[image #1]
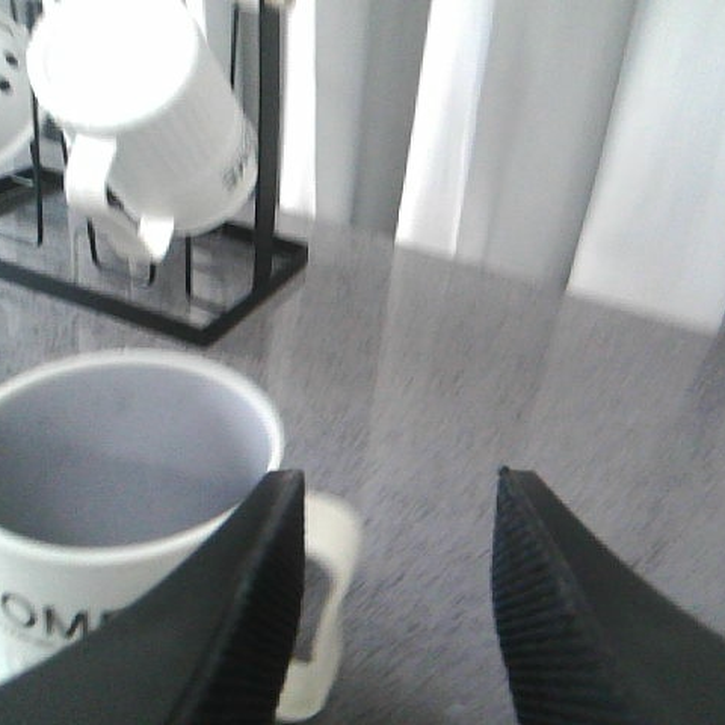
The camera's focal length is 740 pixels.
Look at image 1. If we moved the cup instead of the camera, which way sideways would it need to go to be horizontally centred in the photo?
right
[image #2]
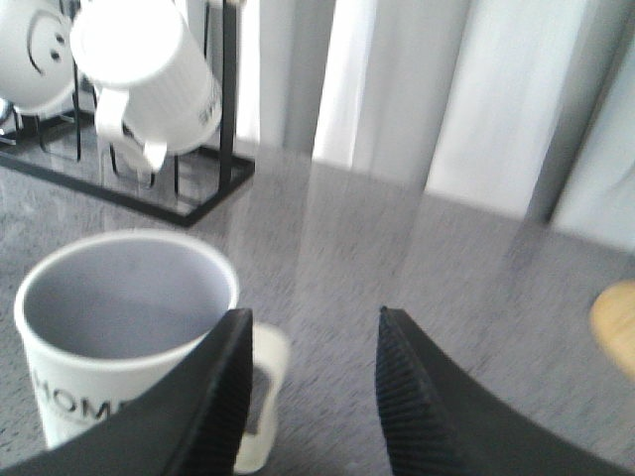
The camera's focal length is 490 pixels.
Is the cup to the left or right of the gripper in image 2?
left
